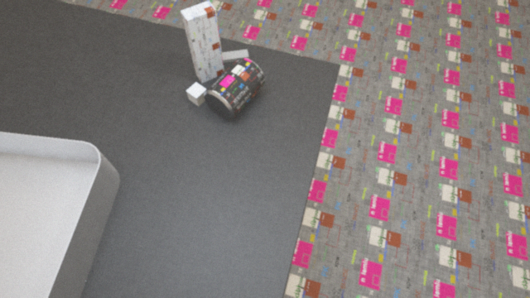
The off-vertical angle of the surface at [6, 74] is 90 deg.
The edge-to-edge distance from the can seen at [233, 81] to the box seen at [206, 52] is 0.026 meters.
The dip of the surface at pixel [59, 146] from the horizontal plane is 90 deg.
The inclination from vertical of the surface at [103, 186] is 0 deg.
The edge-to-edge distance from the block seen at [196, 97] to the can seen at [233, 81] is 0.014 meters.
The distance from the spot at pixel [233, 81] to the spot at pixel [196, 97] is 0.089 meters.
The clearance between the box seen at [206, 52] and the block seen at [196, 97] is 0.021 meters.
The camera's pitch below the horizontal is 62 deg.
